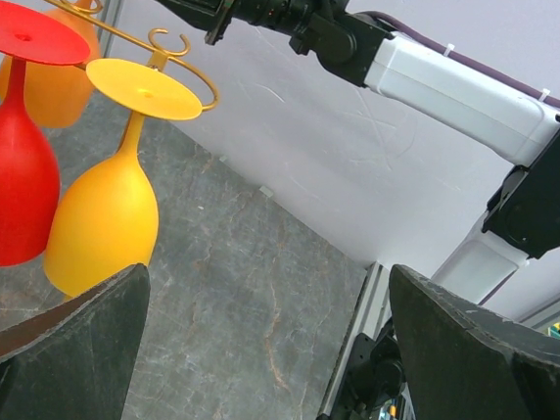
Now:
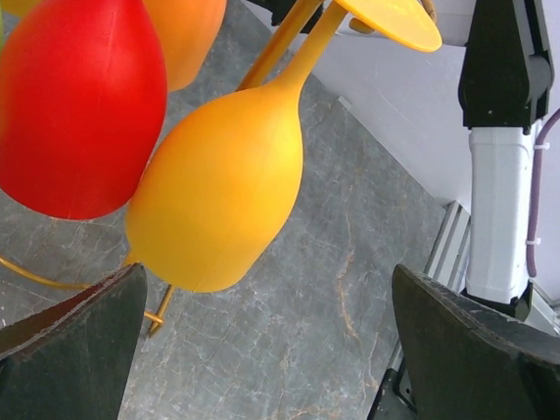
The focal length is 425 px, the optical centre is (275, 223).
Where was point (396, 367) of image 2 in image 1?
[327, 412]
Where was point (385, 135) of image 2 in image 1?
[303, 213]
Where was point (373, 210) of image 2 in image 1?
[296, 276]
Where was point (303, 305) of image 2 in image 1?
[234, 364]
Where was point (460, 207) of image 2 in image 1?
[381, 266]
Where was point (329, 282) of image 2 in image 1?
[257, 341]
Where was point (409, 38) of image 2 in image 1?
moved
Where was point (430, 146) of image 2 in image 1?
[342, 217]
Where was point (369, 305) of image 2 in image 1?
[297, 359]
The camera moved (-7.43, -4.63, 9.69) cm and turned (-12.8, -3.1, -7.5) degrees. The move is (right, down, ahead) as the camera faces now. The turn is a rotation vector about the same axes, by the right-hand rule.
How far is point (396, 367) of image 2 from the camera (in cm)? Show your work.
Same point in image 1: (327, 412)
Lens distortion: small
With the camera's turn undone = (327, 412) rotated by (12.8, 3.1, 7.5) degrees = (328, 314)
Parallax in x = 328 − 396 = -68 px
Pixels from centre = 328 − 275 = 53 px
Depth = (focal length × move right − pixels from centre × move ahead) / parallax = (425 × (-7.43) − 53 × 9.69) / (-68) = (-3157.75 − 513.57) / (-68) = -3671.32 / (-68) = 54.0 cm
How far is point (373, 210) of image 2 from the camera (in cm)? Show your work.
Same point in image 1: (296, 276)
Lens distortion: small
With the camera's turn undone = (296, 276) rotated by (12.8, 3.1, 7.5) degrees = (318, 185)
Parallax in x = 318 − 373 = -55 px
Pixels from centre = 318 − 275 = 43 px
Depth = (focal length × move right − pixels from centre × move ahead) / parallax = (425 × (-7.43) − 43 × 9.69) / (-55) = (-3157.75 − 416.67) / (-55) = -3574.42 / (-55) = 65.0 cm
